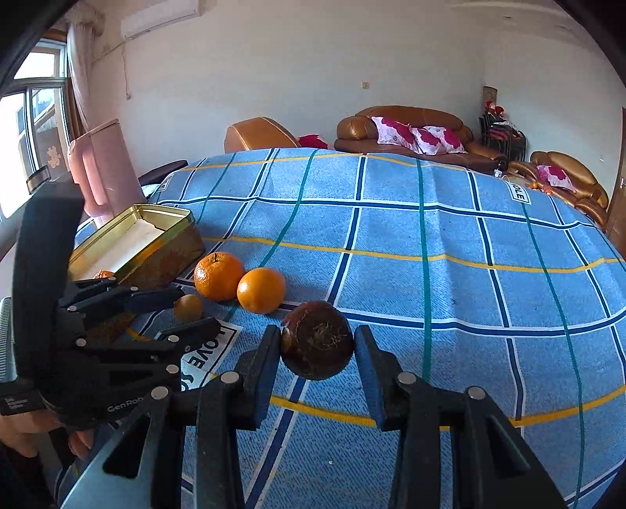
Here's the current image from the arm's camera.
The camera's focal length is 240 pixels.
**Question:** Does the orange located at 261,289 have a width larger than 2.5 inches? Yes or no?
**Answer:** no

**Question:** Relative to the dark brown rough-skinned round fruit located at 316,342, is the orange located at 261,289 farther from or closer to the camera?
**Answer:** farther

